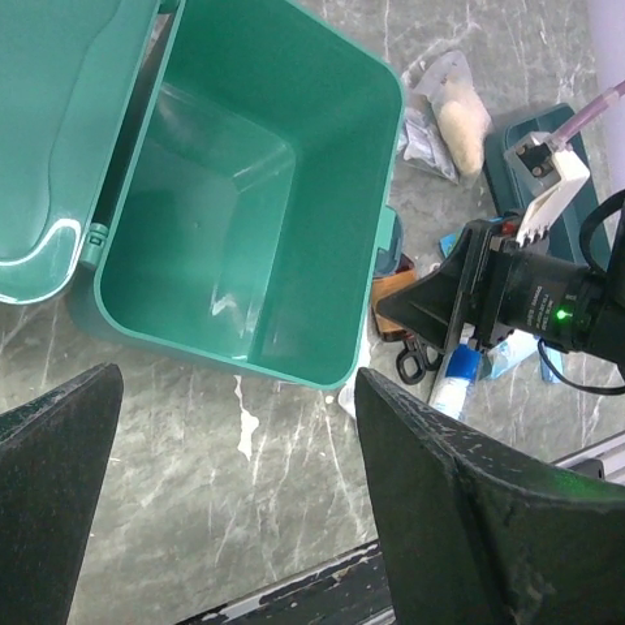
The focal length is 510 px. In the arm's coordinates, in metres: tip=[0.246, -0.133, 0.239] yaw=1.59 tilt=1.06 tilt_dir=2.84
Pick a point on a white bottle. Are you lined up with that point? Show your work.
White bottle: at (456, 376)
Spot straight below the gripper: (96, 374)
Offset right in the image ≈ 0.327 m
Offset up in the image ≈ -0.002 m
Image right, in the arm's axes = (cos(yaw), sin(yaw)) = (cos(1.59), sin(1.59)) = (-0.019, 1.000)
Image up, in the arm's axes = (-sin(yaw), cos(yaw)) = (-1.000, -0.019)
Move = offset right · image right + offset up · image up = 0.327 · (-0.019, 1.000) + (-0.002) · (-1.000, -0.019) = (-0.004, 0.327) m
New position = tip + move = (0.246, -0.133) + (-0.004, 0.327) = (0.242, 0.194) m
Distance to move = √((-0.004)² + 0.327²) = 0.327 m
Lined up (within 0.02 m)? 0.327 ≥ 0.02, so no
